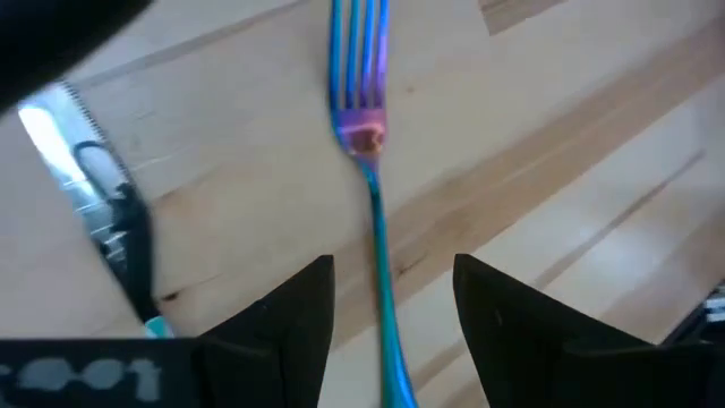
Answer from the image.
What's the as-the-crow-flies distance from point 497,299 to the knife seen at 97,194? Approx. 0.130 meters
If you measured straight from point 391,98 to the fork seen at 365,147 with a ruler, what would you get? Approx. 0.026 meters
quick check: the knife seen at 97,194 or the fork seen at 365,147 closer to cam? The knife
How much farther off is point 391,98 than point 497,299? Approx. 0.083 meters
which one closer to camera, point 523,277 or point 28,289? Point 28,289
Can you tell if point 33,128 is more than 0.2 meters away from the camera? No
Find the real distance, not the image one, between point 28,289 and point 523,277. Approx. 0.213 meters
